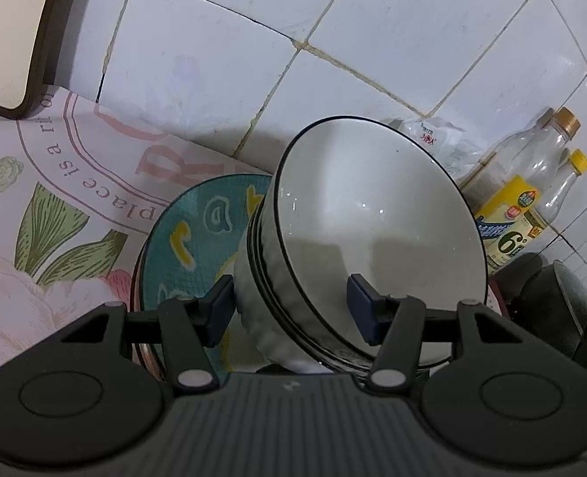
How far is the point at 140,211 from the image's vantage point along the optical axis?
0.216m

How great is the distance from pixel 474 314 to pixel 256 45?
0.808 feet

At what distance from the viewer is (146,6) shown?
0.635 feet

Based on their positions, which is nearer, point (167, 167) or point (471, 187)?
point (167, 167)

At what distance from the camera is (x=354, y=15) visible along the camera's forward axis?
0.218 metres

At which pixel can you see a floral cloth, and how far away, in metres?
[21,216], 0.158 metres

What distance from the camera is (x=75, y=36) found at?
197 mm

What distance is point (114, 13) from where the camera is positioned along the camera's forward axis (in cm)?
19.1

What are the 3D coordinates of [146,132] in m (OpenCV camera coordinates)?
(-0.131, -0.092, 0.262)

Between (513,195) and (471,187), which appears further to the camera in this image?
(471,187)

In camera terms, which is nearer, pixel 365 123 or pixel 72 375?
pixel 72 375

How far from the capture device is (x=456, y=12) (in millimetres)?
211

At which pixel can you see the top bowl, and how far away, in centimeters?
[374, 216], 18.2 centimeters

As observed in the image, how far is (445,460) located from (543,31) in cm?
37.8

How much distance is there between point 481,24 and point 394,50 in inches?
3.72

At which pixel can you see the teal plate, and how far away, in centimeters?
[202, 234], 19.9 centimeters

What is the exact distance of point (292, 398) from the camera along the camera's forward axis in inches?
2.27

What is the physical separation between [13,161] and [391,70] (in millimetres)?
320

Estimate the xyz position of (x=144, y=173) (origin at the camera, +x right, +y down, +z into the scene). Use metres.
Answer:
(-0.117, -0.049, 0.238)

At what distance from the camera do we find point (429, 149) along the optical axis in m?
0.288
